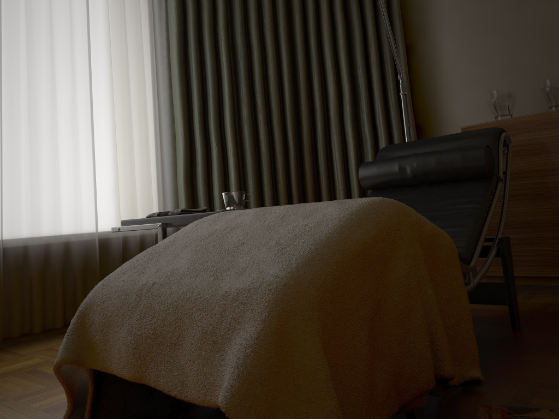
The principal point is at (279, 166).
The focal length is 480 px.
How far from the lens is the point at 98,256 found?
2.49 m

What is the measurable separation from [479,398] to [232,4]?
2588 mm

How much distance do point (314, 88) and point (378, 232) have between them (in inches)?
84.7

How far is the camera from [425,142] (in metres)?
2.22

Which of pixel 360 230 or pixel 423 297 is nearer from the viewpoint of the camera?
pixel 360 230

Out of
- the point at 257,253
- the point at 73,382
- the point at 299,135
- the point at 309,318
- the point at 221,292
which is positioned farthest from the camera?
the point at 299,135

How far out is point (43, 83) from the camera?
95.2 inches

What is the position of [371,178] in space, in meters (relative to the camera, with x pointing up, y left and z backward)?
(-0.06, -0.41, -2.15)

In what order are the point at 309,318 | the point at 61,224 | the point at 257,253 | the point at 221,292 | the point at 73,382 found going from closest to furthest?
1. the point at 309,318
2. the point at 221,292
3. the point at 257,253
4. the point at 73,382
5. the point at 61,224

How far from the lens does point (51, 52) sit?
2432 millimetres

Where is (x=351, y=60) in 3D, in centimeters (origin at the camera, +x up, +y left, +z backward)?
(69, -47, -316)

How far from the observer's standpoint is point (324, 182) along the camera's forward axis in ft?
9.97

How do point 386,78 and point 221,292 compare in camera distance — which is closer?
point 221,292

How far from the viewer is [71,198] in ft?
8.03

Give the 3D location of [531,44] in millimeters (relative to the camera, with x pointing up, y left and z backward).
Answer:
(721, -1495, -2856)

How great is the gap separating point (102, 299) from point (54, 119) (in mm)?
1592

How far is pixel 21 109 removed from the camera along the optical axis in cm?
232

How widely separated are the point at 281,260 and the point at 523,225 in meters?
1.99

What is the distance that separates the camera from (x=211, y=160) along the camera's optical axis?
2944 millimetres

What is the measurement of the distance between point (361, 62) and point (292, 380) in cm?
259

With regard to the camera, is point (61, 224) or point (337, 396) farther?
point (61, 224)

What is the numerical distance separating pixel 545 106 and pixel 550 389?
2027 millimetres

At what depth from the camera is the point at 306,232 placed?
100 cm
